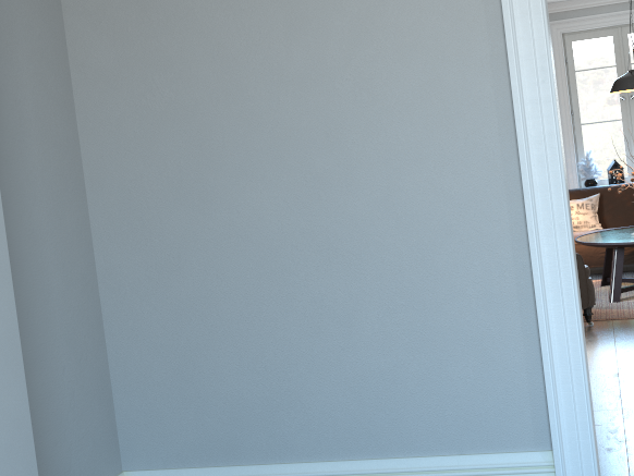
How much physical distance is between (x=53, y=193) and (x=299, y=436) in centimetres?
116

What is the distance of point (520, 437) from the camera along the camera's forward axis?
123 inches

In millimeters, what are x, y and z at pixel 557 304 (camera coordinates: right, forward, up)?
(762, 3038, -211)

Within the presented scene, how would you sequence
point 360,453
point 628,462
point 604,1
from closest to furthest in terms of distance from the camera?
1. point 360,453
2. point 628,462
3. point 604,1

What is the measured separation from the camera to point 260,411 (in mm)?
3379

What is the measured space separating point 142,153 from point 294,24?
70 cm

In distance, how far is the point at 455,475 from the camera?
3182 mm

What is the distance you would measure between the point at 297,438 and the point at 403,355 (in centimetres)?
48

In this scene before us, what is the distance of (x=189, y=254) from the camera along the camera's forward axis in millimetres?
3391

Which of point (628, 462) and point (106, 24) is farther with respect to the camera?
point (628, 462)

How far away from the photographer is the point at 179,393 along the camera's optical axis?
3.46 metres

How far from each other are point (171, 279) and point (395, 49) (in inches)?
44.0

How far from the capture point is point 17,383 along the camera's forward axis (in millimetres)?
2521

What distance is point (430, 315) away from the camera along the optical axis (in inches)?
125

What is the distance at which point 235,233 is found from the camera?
3337mm

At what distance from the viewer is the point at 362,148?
3.18 m

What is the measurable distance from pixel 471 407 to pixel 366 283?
1.74ft

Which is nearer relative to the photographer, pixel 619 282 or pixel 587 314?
pixel 587 314

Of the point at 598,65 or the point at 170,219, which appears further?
the point at 598,65

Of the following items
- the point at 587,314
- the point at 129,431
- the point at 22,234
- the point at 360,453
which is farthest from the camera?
the point at 587,314

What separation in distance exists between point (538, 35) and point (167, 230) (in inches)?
56.1

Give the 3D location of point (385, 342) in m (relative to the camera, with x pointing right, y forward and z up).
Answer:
(0.23, 3.23, -0.35)

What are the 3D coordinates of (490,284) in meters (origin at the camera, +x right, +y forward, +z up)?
(0.56, 3.11, -0.15)
